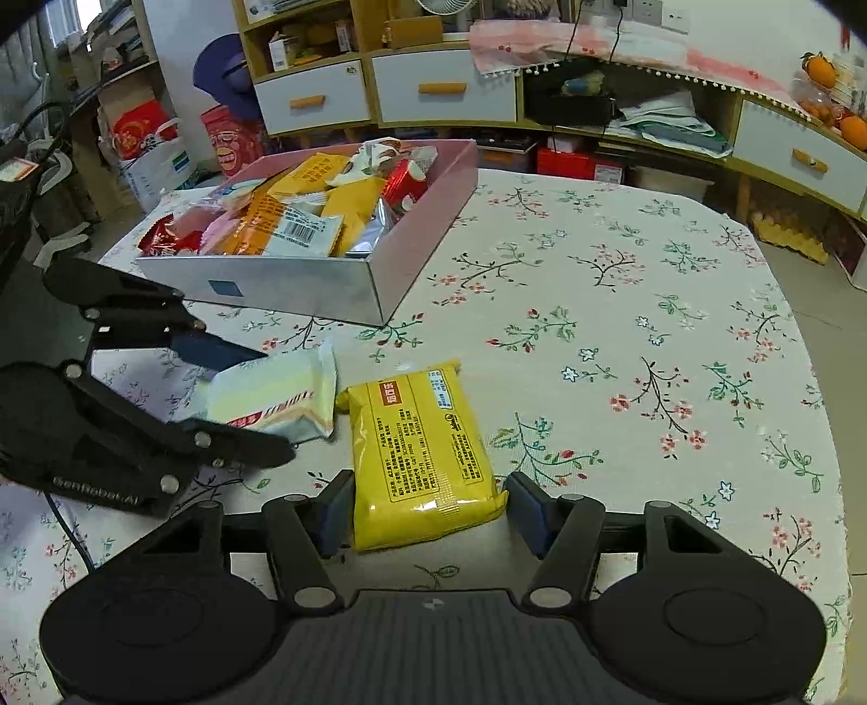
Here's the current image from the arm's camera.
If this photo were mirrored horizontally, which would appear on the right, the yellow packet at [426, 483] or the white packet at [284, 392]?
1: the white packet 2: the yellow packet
1
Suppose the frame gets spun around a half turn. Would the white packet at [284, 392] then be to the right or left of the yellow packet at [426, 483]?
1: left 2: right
2
